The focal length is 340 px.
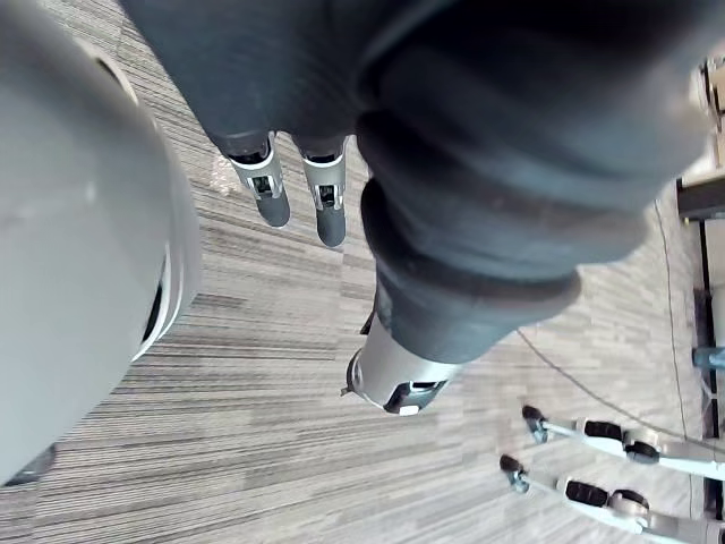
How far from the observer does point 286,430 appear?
665 millimetres

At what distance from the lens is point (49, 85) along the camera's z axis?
81 millimetres

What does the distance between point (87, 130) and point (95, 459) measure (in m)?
0.58

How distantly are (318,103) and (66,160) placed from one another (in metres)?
0.07

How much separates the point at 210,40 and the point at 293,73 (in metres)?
0.02

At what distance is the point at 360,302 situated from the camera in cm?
78.1

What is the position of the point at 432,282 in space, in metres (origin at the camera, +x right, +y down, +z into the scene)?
(0.013, 0.000, 0.076)

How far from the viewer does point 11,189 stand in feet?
0.26

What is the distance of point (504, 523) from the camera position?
103.8cm

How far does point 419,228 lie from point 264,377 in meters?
0.64

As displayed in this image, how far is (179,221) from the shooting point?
0.496 feet

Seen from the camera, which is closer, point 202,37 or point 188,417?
point 202,37

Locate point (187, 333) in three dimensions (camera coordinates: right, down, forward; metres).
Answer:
(-0.305, 0.081, 0.564)

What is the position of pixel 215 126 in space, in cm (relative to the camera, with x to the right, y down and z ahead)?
(-4.1, -4.2, 9.0)

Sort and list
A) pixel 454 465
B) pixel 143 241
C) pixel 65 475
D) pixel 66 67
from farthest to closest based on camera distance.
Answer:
pixel 454 465 > pixel 65 475 > pixel 143 241 > pixel 66 67

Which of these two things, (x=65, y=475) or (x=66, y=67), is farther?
(x=65, y=475)

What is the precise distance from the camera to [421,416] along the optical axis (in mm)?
885

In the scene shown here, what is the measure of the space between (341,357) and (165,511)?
38.5 cm

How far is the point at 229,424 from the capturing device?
1.958 ft

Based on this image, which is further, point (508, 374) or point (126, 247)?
point (508, 374)

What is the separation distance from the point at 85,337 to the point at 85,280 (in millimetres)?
20

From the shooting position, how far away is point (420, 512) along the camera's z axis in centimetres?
86.7

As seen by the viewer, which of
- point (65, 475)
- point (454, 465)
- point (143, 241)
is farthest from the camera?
point (454, 465)
